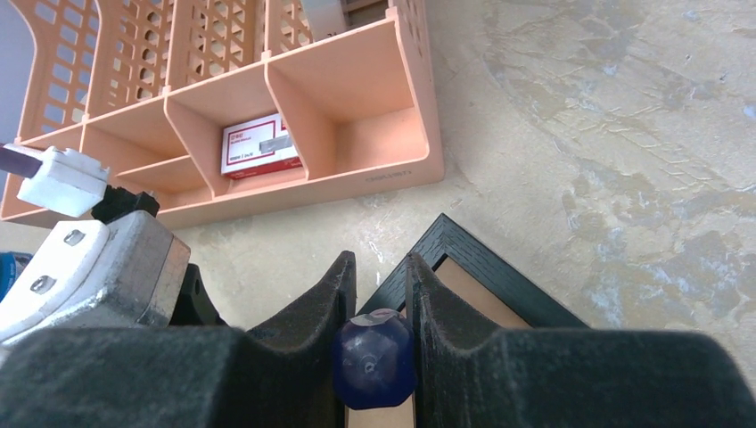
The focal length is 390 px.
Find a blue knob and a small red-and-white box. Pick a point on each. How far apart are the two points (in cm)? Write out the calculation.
Blue knob: at (373, 343), depth ≈ 9.6 cm
Small red-and-white box: at (258, 144), depth ≈ 27.7 cm
Difference across the image ≈ 12.2 cm
Depth difference = 27.7 − 9.6 = 18.1 cm
Distance = √(difference across the image² + depth difference²) = √(12.2² + 18.1²) = 21.8 cm
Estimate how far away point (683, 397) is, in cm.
3.1
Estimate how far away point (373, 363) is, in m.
0.093
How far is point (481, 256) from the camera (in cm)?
22.1
